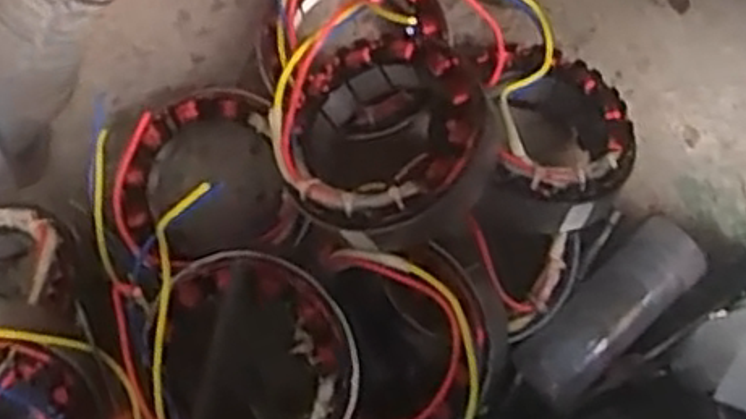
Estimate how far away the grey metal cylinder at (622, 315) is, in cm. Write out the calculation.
Endpoints: (687, 233), (530, 390)
Real size ≈ 13.2 cm
Size in pixels = sqrt((687 - 530)^2 + (390 - 233)^2) = 222 px
Focal length ≈ 960 px
Distance = focal length * real size / size in pixels = 960 * 13.2 / 222 = 57.1 cm
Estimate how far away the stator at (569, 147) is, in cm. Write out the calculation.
Endpoints: (559, 60), (558, 233)
Real size ≈ 10.0 cm
Size in pixels = sqrt((559 - 558)^2 + (233 - 60)^2) = 173 px
Distance = focal length * real size / size in pixels = 960 * 10.0 / 173 = 55.5 cm
